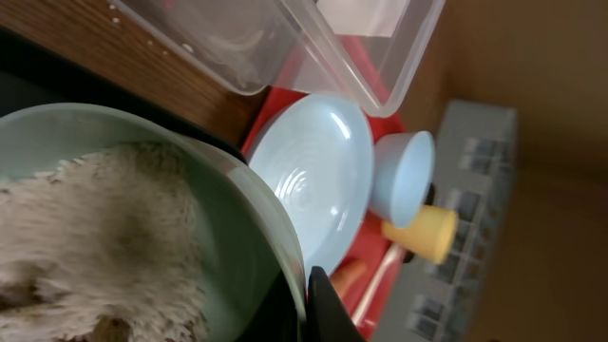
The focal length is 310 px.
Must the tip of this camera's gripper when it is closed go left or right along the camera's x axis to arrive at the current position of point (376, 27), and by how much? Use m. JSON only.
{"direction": "right", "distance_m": 0.039}

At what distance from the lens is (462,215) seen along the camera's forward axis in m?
0.505

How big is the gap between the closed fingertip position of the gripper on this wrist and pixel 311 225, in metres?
0.197

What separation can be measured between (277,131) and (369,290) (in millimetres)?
325

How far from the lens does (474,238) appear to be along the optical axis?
1.609 feet

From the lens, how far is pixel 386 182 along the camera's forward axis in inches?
12.87

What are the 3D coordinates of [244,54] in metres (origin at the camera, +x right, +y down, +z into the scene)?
(-0.038, -0.074, 0.193)

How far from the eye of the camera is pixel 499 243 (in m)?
0.907

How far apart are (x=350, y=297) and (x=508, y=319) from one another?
72.1 centimetres

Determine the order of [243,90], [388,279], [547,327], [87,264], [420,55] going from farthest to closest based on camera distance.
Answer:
1. [547,327]
2. [388,279]
3. [243,90]
4. [420,55]
5. [87,264]

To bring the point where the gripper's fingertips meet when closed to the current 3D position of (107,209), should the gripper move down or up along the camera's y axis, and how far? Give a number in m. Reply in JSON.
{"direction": "up", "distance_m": 0.021}

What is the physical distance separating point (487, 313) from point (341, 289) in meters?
0.807

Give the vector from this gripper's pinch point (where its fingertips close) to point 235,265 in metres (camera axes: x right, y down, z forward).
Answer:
(-0.023, -0.002, 0.010)

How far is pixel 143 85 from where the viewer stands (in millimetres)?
157

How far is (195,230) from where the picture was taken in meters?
0.105

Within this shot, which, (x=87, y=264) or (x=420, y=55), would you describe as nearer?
(x=87, y=264)

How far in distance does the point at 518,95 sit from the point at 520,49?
138mm

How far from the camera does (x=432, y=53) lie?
446mm

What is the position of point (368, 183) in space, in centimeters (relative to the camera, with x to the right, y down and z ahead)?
(6.8, 1.3, 33.3)

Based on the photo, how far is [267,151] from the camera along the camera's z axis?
0.228 meters

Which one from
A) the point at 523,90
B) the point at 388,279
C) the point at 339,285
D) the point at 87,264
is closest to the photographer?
the point at 87,264

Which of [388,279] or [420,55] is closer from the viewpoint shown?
[420,55]

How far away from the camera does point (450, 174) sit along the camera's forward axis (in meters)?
0.524

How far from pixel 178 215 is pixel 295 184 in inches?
6.33

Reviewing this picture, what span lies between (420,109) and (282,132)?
0.300 meters

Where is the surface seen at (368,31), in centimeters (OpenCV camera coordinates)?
(3.4, -7.5, 16.5)

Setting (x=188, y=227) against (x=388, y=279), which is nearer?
(x=188, y=227)
